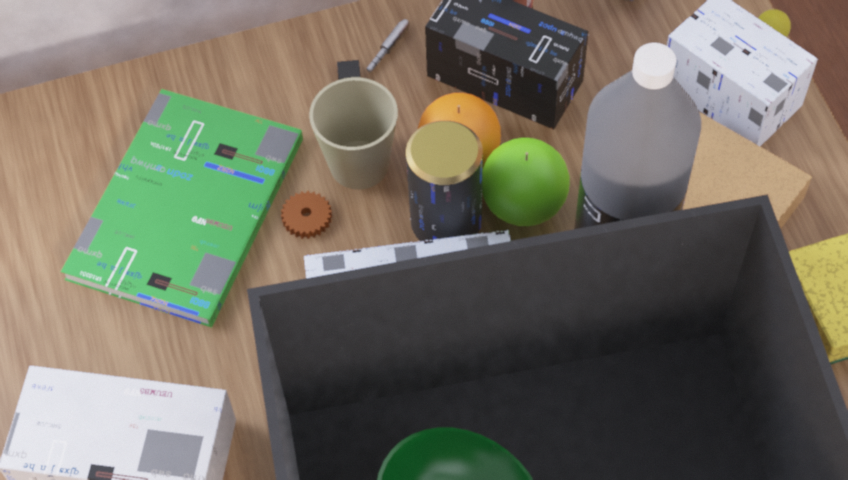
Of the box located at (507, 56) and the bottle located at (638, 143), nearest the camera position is the bottle.
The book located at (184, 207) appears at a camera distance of 1.39 meters.
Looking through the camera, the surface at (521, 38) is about 1.40 meters away.
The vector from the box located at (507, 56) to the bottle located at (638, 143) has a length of 0.29 meters.
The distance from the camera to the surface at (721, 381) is 1.30 meters.
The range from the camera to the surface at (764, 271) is 1.16 meters.
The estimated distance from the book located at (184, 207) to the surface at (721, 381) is 0.51 meters.
